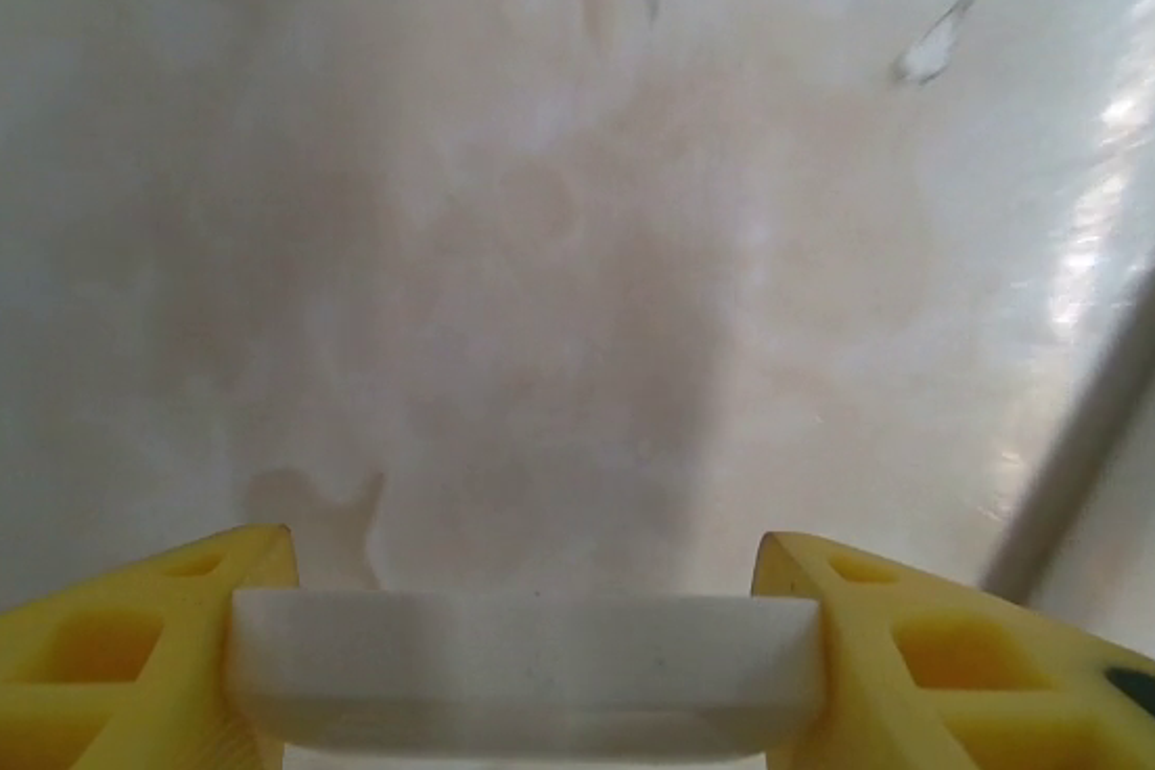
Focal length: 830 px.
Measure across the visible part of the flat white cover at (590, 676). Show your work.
Real span ≈ 5.2 cm
Edges: (229, 671), (823, 680)
Apparent span = √((823 − 229)² + (680 − 671)²) = 594 px
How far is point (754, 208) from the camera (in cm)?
11.6
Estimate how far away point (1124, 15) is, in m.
0.101
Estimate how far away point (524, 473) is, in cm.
13.6
